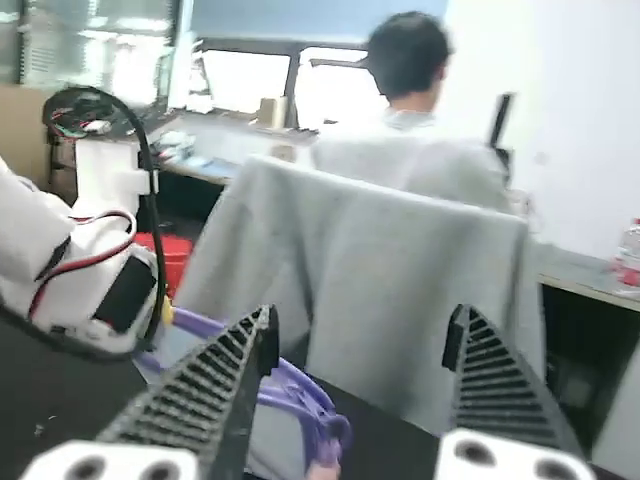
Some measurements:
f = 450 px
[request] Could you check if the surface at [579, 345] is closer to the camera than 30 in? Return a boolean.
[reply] false
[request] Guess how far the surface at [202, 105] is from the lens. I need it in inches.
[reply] Looks like 116.1 in.
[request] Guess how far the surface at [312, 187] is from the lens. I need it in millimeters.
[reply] About 762 mm.
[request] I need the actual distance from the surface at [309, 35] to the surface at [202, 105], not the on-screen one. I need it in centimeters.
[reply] It's about 85.0 cm.
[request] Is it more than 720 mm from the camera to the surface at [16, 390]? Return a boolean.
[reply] false
